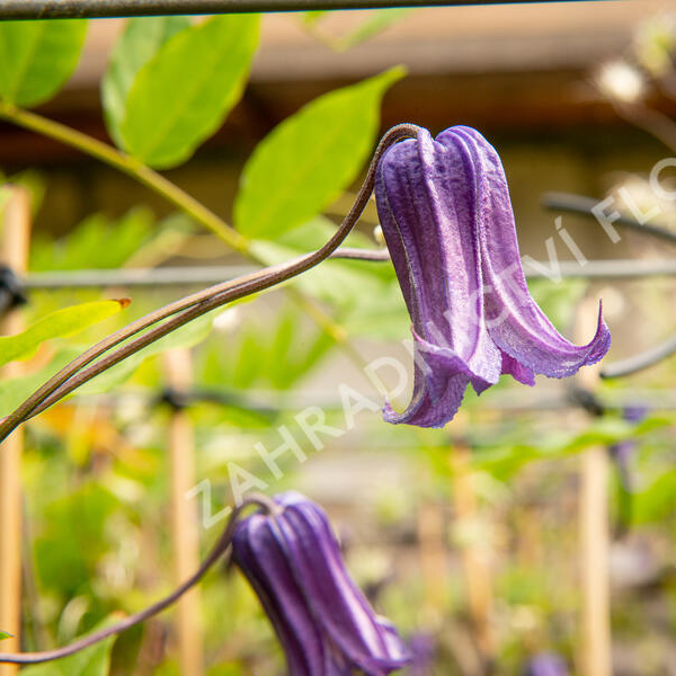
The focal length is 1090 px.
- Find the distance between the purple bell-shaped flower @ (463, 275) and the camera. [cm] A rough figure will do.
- 16 cm
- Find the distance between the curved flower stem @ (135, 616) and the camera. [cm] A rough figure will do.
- 20 cm
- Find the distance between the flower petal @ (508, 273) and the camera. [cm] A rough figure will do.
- 17 cm
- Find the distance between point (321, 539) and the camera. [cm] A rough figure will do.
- 21 cm
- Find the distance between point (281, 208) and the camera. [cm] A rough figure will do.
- 24 cm
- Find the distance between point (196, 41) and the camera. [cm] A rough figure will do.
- 22 cm
